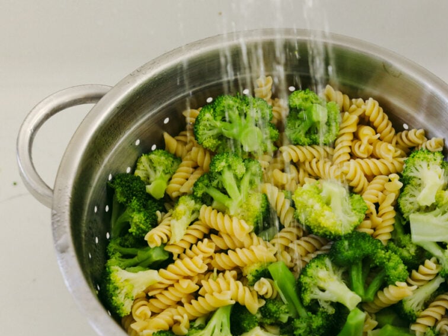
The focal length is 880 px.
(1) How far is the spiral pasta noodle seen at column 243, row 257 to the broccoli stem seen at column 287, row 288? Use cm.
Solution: 3.0 centimetres
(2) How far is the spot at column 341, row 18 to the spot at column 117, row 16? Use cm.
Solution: 16.2 centimetres
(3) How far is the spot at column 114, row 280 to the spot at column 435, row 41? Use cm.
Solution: 31.2 centimetres
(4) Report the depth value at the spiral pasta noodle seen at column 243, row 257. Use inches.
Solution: 18.8 inches
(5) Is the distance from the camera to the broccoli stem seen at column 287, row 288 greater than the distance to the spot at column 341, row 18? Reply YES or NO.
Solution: NO
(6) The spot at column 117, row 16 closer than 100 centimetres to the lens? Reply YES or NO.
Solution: YES
